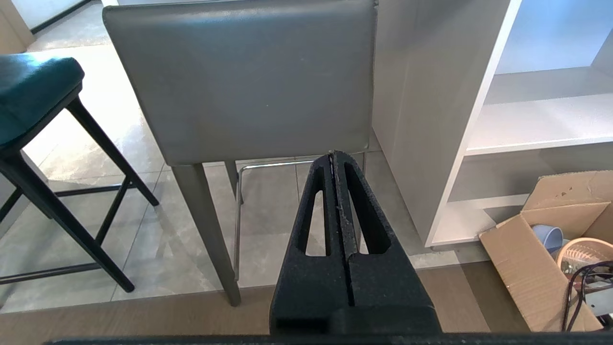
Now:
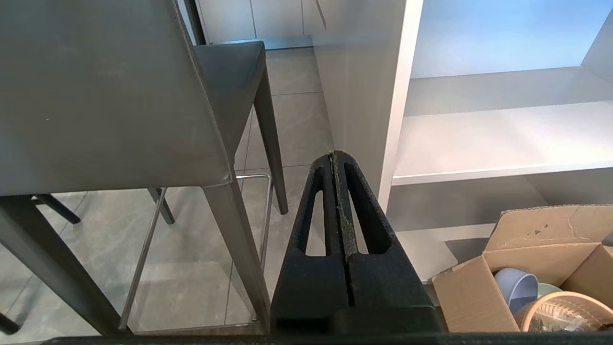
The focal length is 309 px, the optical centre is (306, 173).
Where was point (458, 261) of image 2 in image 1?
[496, 222]
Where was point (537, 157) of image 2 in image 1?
[567, 133]
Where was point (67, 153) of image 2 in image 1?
[267, 129]
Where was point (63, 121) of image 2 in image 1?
[276, 106]
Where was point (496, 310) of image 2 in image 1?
[536, 251]
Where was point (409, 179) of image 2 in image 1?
[477, 150]
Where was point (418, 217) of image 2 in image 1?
[459, 191]
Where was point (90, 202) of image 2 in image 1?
[162, 188]
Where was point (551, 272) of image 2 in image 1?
[571, 229]
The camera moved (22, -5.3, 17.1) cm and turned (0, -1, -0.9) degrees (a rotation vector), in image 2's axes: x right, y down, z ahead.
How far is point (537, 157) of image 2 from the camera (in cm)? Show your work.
Same point in image 1: (567, 133)
Lens distortion: too large to triangulate
Estimated depth ≈ 49.0 cm
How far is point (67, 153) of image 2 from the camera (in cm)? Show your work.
Same point in image 1: (267, 129)
Lens distortion: small
Corrected for the turn = (267, 129) rotated by (0, 1, 0.9) degrees = (273, 129)
Parallax in x = 273 - 67 = 206 px
Pixels from centre = 273 - 306 = -33 px
Depth = (focal length * move right - pixels from centre * move ahead) / parallax = (309 * 22 - (-33) * 17.1) / 206 = (6798 - (-564.3)) / 206 = 7362.3 / 206 = 35.7 cm
